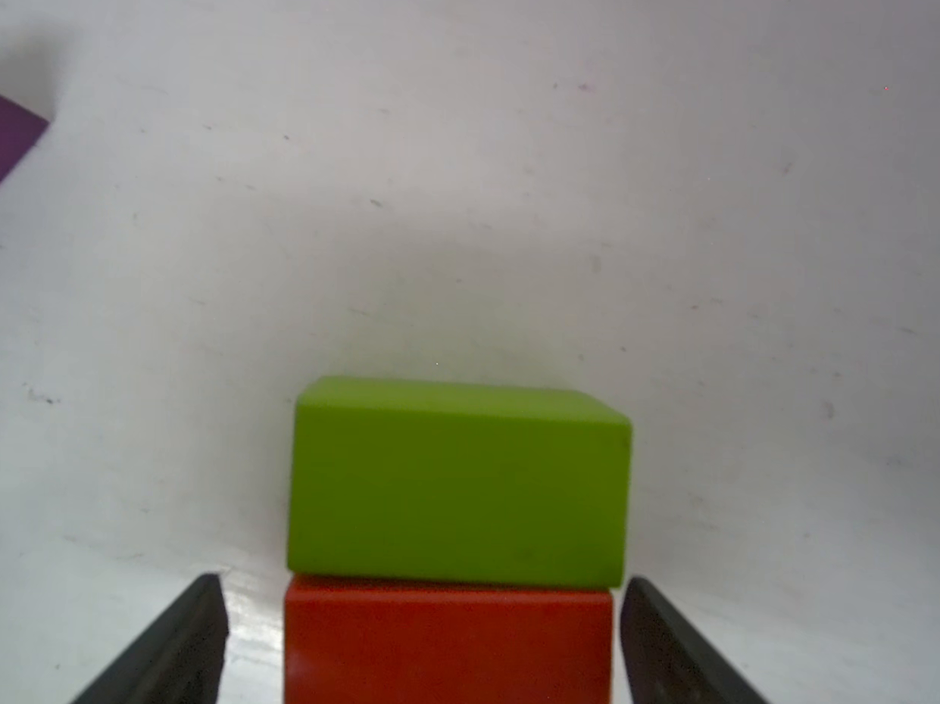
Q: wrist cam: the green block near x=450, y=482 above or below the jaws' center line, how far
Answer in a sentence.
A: Nudge it 2.3cm up.
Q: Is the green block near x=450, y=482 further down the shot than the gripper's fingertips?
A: No.
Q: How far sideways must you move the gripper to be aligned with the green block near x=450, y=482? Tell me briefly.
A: 0.7cm to the right, roughly.
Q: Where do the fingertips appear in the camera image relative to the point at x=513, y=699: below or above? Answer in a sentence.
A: In the camera image, the fingertips are above the point at x=513, y=699.
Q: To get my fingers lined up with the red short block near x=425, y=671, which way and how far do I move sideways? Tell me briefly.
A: Maybe 0.2cm to the right.
